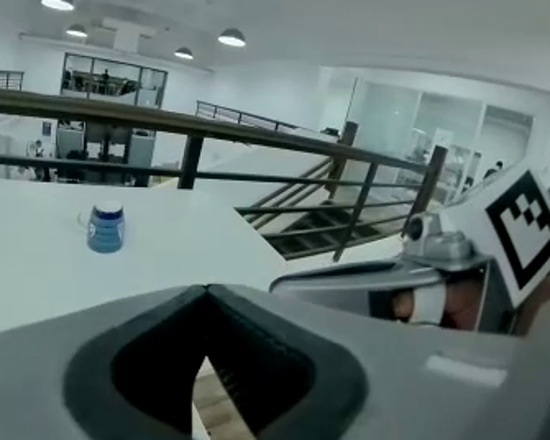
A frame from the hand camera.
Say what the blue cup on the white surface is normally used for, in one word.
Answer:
Drinking
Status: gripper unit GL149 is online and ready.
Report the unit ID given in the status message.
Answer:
GL149
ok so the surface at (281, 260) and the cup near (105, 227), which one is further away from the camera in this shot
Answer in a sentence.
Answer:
When the surface at (281, 260) and the cup near (105, 227) are compared by camera distance, the farther is the surface at (281, 260).
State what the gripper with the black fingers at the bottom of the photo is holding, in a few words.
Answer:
Nothing, it's empty
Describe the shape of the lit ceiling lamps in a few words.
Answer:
Round domes
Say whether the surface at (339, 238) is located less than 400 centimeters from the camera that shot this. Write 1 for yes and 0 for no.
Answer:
1
